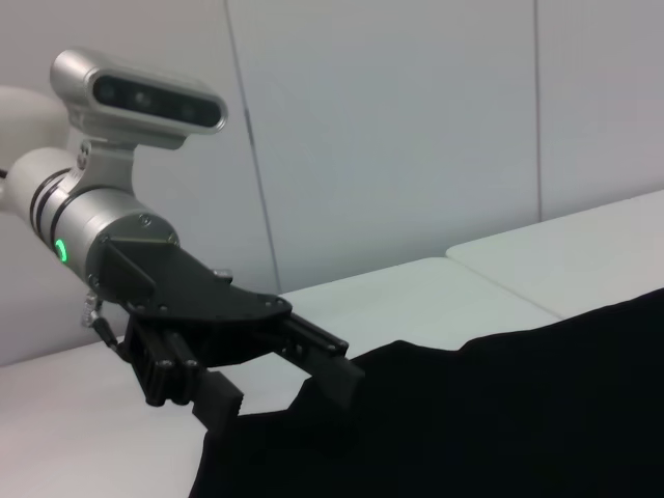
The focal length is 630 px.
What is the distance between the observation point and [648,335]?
0.565 meters

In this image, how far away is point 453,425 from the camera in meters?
0.470

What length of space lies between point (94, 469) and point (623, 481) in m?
0.382

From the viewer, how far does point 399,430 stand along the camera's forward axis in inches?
18.56

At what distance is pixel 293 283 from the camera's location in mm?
873

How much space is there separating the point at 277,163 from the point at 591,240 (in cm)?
41.7

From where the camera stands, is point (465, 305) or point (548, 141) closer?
point (465, 305)

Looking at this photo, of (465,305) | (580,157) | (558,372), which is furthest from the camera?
(580,157)

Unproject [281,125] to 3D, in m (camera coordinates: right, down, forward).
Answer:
(-0.072, -0.160, 0.797)

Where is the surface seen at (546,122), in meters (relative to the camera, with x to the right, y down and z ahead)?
(0.291, -0.180, 0.887)

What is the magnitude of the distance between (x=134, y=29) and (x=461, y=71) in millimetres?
408

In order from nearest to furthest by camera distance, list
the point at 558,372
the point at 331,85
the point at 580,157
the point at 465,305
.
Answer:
the point at 558,372
the point at 465,305
the point at 331,85
the point at 580,157

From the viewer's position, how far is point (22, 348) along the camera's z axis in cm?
79.9

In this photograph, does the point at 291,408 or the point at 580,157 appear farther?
the point at 580,157

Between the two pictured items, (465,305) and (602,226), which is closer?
(465,305)

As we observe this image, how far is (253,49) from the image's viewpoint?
759 mm

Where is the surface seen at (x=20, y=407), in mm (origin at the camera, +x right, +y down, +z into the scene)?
(-302, 149, 603)

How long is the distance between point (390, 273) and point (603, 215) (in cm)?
33.2

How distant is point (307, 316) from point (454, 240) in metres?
0.300

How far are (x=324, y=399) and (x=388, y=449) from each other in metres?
0.092

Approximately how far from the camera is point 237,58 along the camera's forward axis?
0.759 meters

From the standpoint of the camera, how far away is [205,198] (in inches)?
31.73

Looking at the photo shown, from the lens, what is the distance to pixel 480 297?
70.2 cm
